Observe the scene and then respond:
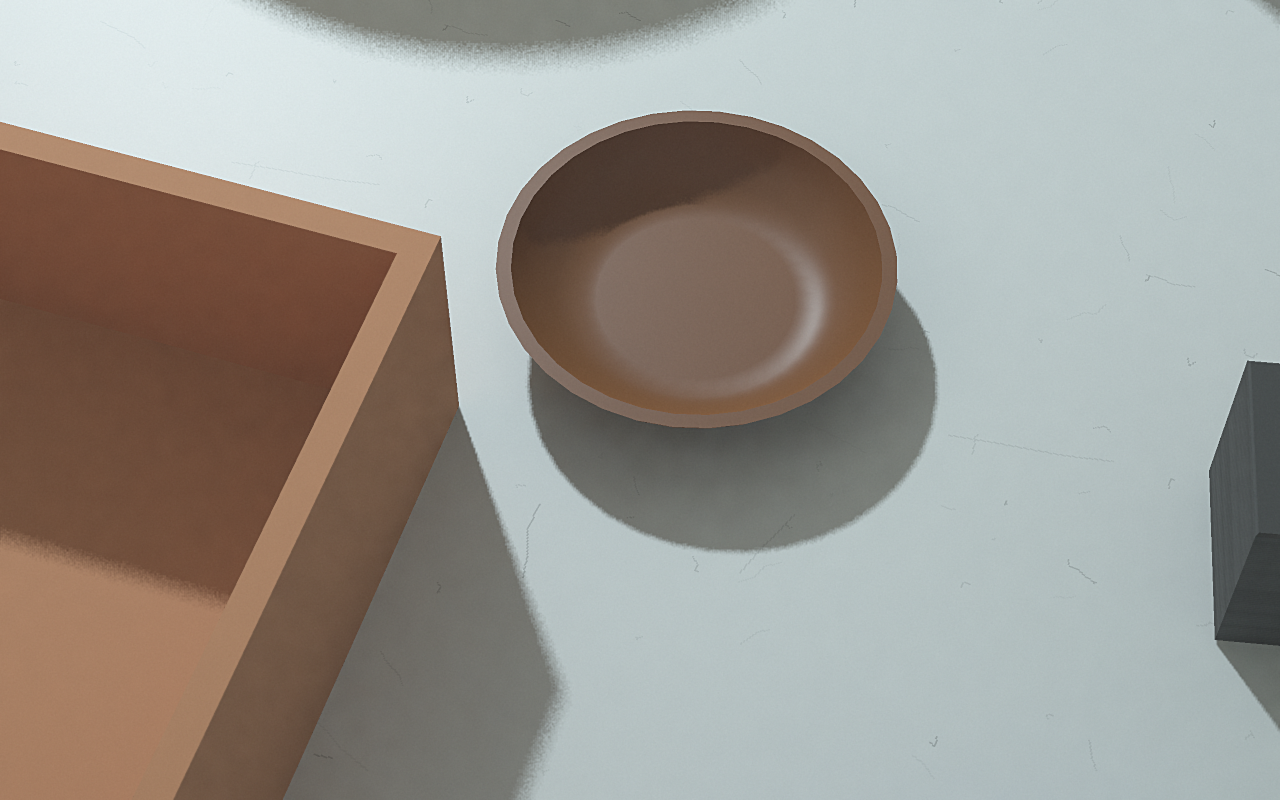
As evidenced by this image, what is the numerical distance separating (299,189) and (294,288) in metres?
0.063

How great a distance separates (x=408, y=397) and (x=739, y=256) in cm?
8.7

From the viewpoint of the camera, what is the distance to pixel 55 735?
441mm

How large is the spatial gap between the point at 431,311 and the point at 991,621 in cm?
11.9

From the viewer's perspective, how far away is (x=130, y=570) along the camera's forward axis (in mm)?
460

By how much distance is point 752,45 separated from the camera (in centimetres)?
54.0

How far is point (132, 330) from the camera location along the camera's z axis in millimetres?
490

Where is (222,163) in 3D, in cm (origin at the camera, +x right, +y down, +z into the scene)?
(-8.9, -5.0, 52.1)

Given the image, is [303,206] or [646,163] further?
[646,163]

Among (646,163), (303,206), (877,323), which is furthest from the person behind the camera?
(646,163)

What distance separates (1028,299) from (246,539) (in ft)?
0.540

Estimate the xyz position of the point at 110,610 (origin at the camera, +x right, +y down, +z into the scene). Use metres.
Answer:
(-0.098, 0.039, 0.456)

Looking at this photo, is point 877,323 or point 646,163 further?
point 646,163

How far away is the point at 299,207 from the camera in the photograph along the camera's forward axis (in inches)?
17.53

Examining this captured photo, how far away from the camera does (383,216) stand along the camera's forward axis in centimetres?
51.3

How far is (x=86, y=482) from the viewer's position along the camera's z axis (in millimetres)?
472

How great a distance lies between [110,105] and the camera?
20.88 inches

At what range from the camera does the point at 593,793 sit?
17.23 inches

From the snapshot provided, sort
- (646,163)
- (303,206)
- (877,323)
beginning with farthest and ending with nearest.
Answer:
1. (646,163)
2. (877,323)
3. (303,206)

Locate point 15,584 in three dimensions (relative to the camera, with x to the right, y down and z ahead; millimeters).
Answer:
(-117, 34, 459)

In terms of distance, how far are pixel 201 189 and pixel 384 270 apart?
37mm

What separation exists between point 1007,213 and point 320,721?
17.9cm
